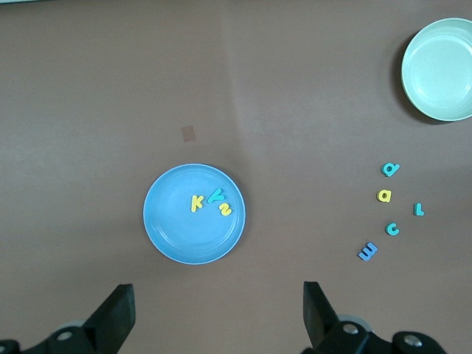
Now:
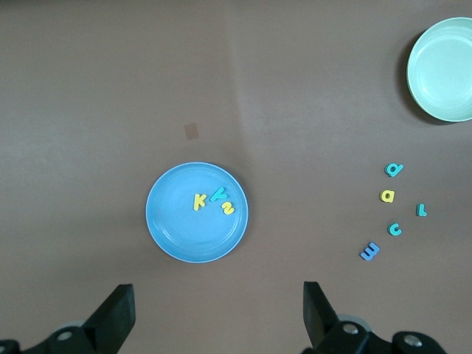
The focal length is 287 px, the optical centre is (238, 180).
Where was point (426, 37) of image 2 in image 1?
[420, 37]
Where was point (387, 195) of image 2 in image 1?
[384, 195]
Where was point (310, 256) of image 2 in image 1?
[308, 256]
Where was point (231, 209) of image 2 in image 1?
[229, 210]
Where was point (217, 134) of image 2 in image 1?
[214, 136]
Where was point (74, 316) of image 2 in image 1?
[74, 317]
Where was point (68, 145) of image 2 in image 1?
[66, 148]
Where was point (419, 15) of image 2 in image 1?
[412, 16]
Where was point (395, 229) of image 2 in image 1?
[393, 229]
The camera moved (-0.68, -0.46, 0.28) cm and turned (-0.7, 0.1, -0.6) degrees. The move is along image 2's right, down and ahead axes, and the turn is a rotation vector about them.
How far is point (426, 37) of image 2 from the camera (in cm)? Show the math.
Same point in image 1: (420, 37)
Lens distortion: small
With the camera's turn undone = (420, 37) rotated by (0.7, -0.1, 0.6) degrees = (422, 35)
Parallax in x = 422 - 426 = -4 px, too small to triangulate
Depth by eye: about 55.0 cm
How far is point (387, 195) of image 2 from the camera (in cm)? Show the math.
Same point in image 1: (384, 195)
Lens distortion: small
With the camera's turn undone = (384, 195) rotated by (0.7, -0.1, 0.6) degrees = (383, 193)
Parallax in x = 383 - 387 = -4 px, too small to triangulate
Depth by eye: about 58.4 cm
